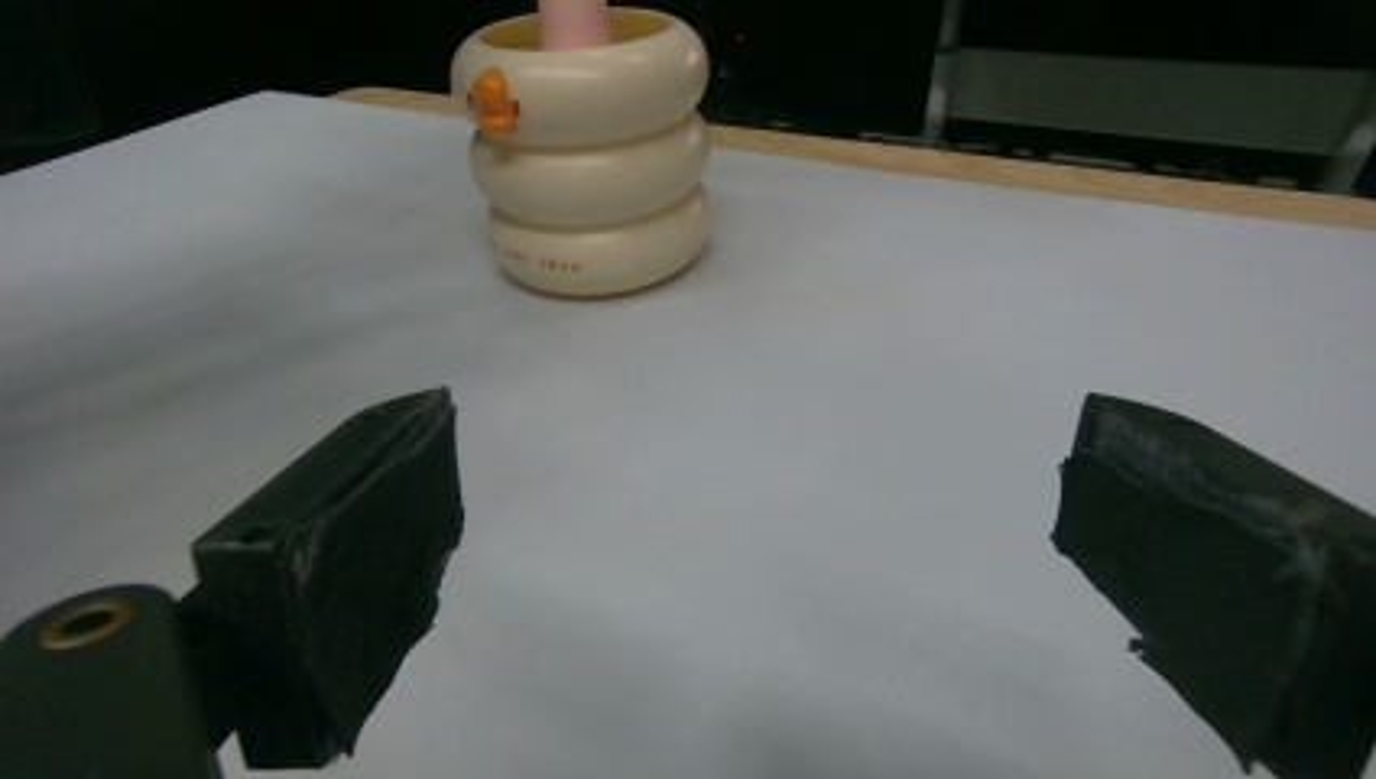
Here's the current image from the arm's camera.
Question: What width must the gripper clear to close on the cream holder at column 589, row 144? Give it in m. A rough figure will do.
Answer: Approximately 0.10 meters.

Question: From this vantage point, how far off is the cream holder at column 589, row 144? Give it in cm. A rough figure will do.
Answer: It's about 26 centimeters away.

